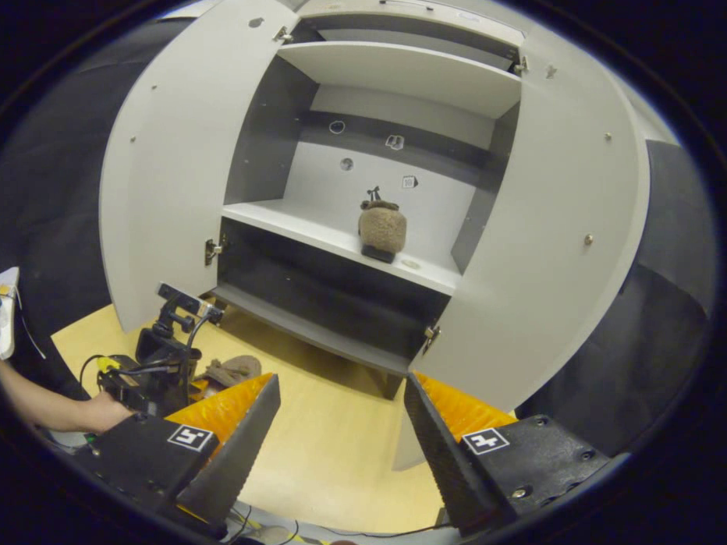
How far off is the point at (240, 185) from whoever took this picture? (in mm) Approximately 460 mm
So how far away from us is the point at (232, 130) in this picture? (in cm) Approximately 34.1 cm
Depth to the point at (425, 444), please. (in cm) Approximately 9.0 cm
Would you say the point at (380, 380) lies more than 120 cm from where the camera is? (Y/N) N
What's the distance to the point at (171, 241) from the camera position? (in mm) Approximately 332 mm
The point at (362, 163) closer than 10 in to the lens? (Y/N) N
